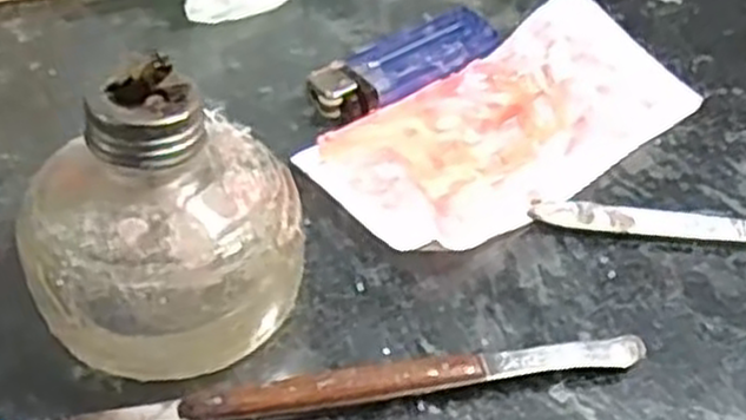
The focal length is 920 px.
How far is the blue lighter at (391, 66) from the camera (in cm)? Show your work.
Edges: (314, 103), (488, 21)
Physical size ≈ 7.4 cm
Size in the image = √((488 - 314)² + (103 - 21)²) = 192 px
Depth = focal length × physical size / size in the image = 920 × 7.4 / 192 = 35.5 cm
